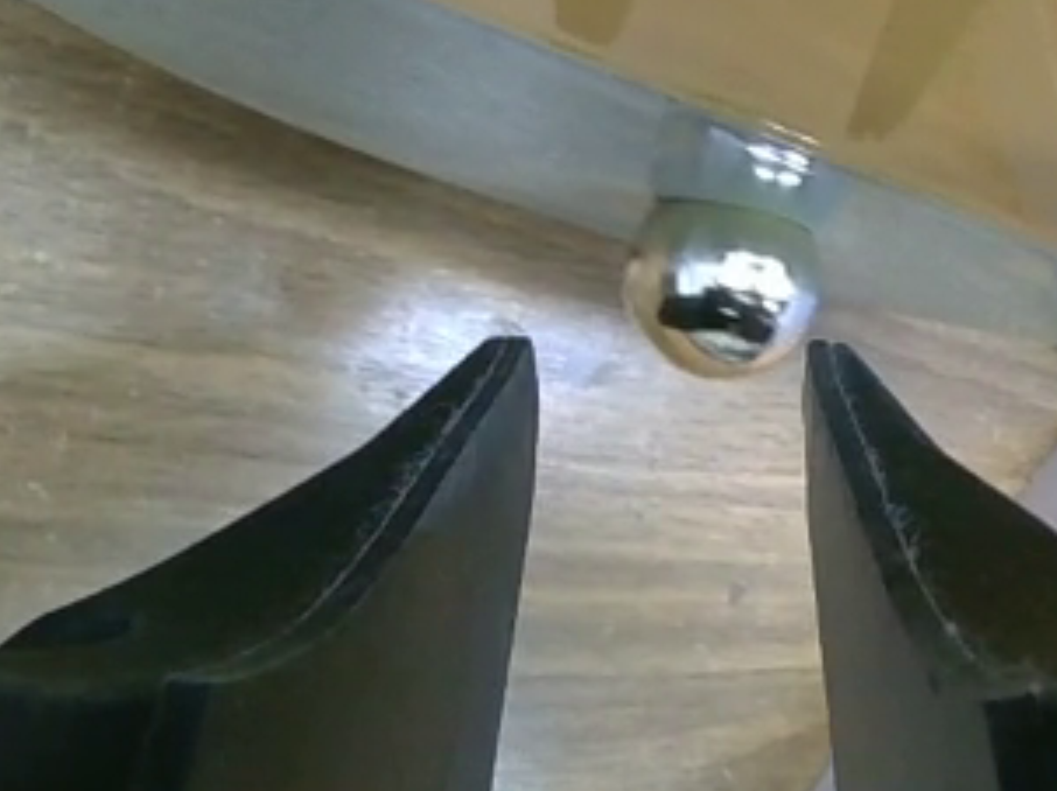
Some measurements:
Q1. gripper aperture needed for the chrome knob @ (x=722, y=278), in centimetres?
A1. Approximately 2.1 centimetres

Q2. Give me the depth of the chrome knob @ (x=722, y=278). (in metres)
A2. Approximately 0.148 metres

